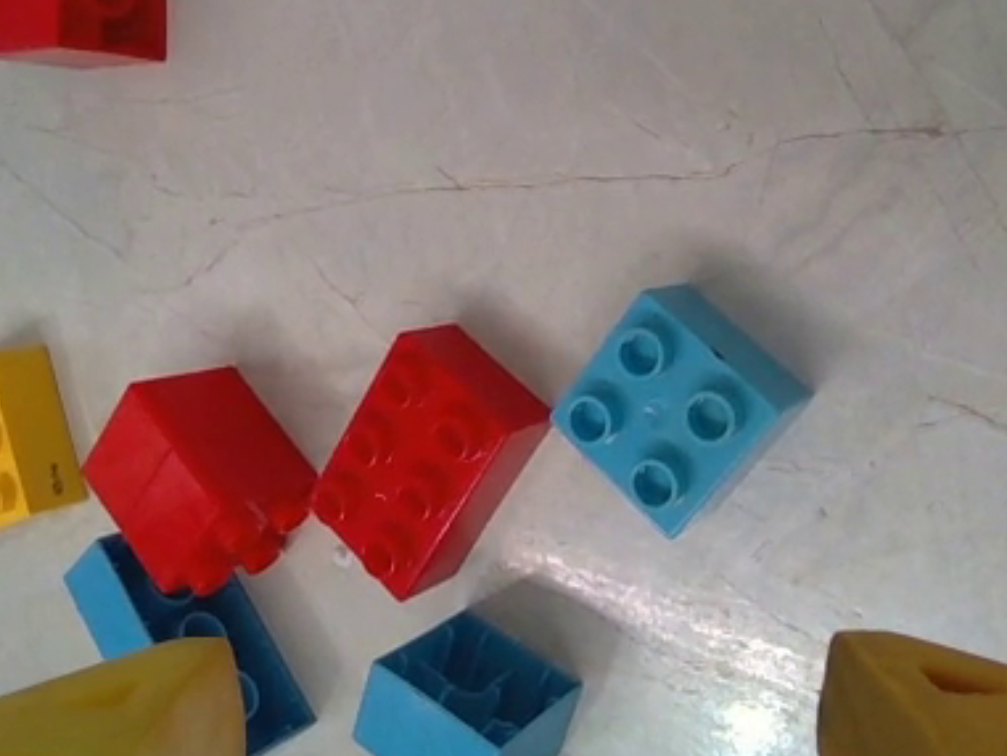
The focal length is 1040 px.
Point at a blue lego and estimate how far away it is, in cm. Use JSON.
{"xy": [128, 614], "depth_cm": 24.4}
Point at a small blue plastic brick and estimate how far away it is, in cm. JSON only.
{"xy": [461, 741], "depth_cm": 19.4}
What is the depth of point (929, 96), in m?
0.171
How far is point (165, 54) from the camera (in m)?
0.268
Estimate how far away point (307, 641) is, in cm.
25.7
